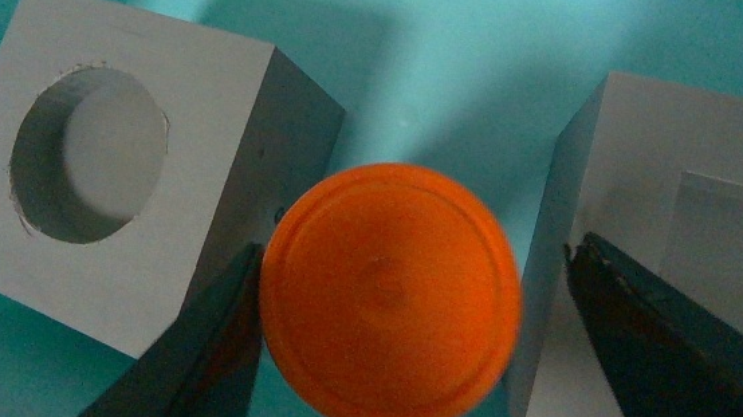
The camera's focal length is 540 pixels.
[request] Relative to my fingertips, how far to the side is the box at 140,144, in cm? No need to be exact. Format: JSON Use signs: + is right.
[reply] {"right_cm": -7}
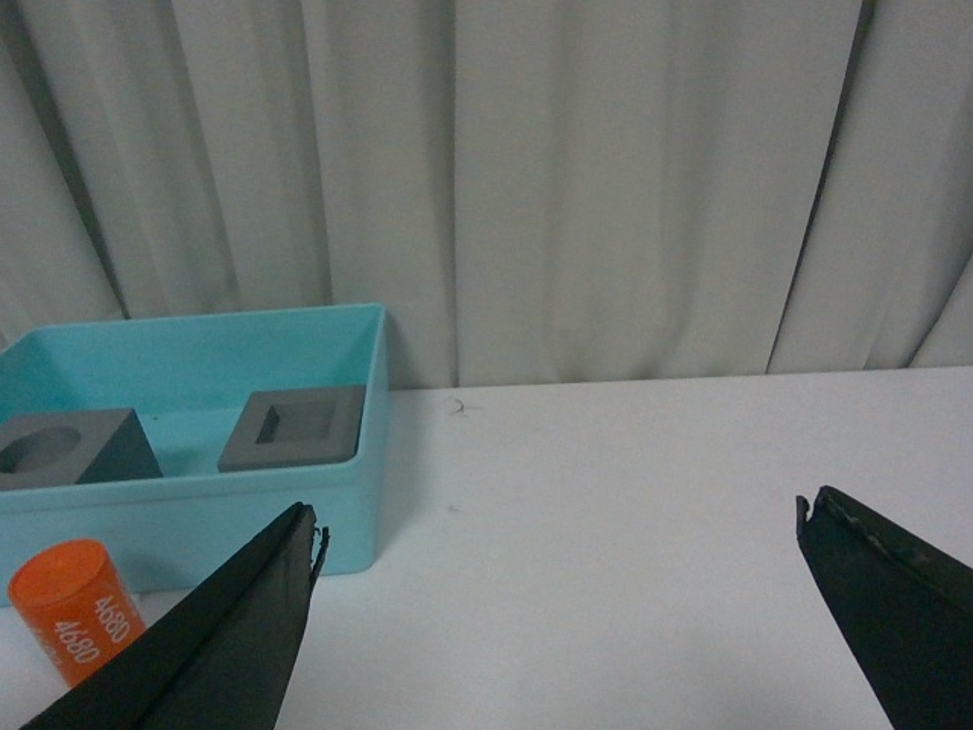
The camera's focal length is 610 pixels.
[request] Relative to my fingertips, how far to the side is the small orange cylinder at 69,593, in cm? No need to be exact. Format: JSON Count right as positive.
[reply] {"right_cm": -23}
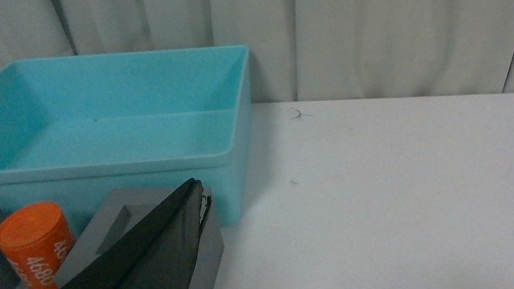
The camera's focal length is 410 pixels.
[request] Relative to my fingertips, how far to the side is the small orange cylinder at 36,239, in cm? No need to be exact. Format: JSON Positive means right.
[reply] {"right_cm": -23}
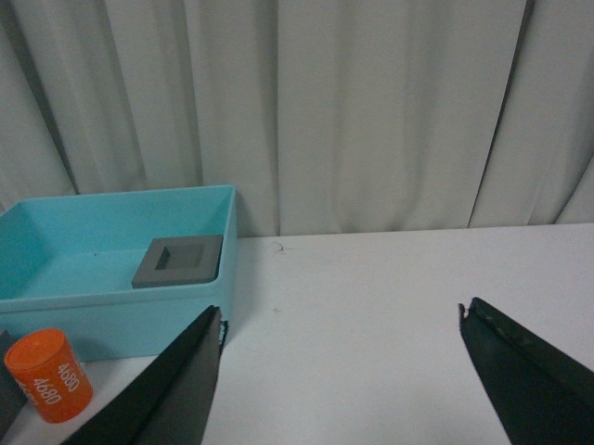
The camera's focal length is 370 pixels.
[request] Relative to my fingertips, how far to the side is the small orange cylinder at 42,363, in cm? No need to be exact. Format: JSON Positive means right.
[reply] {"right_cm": -23}
